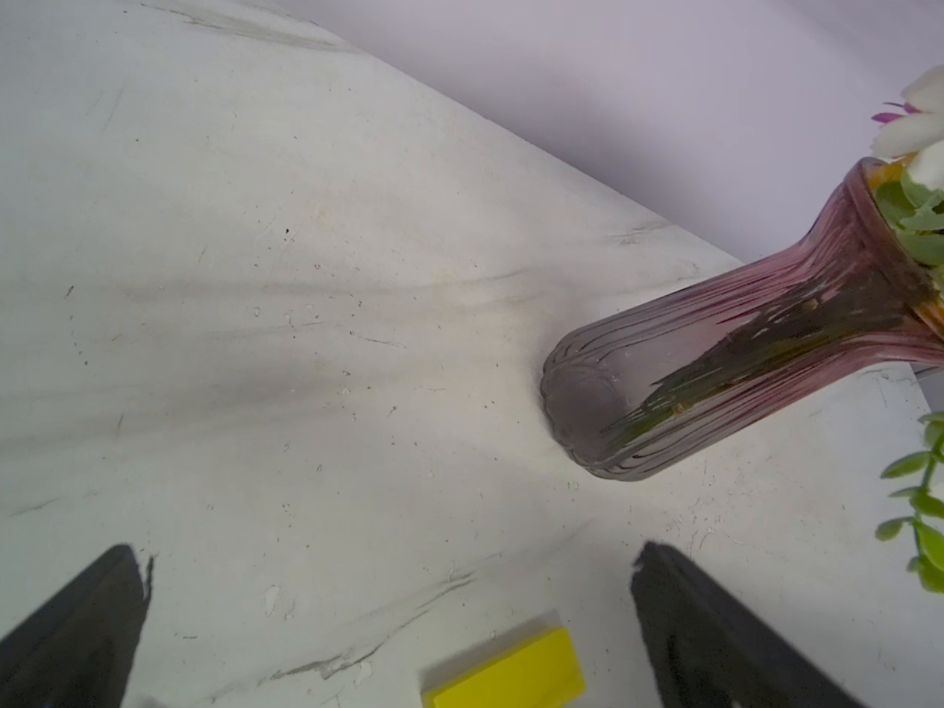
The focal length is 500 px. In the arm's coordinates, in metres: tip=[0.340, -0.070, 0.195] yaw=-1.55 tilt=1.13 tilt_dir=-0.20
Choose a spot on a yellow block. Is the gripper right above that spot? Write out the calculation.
Yellow block: pixel (486, 707)
Going straight down, the gripper lands at: (230, 628)
Offset right in the picture ≈ 0.133 m
Offset up in the picture ≈ -0.031 m
Picture right, in the arm's axes = (cos(yaw), sin(yaw)) = (cos(-1.55), sin(-1.55)) = (0.021, -1.000)
Picture up, in the arm's axes = (-sin(yaw), cos(yaw)) = (1.000, 0.021)
Move = offset right × picture right + offset up × picture up = 0.133 × (0.021, -1.000) + (-0.031) × (1.000, 0.021) = (-0.028, -0.134) m
New position = tip + move = (0.340, -0.070) + (-0.028, -0.134) = (0.312, -0.204) m
Length of the move = √((-0.028)² + (-0.134)²) = 0.137 m
Lined up (within 0.02 m)? 0.137 ≥ 0.02, so no
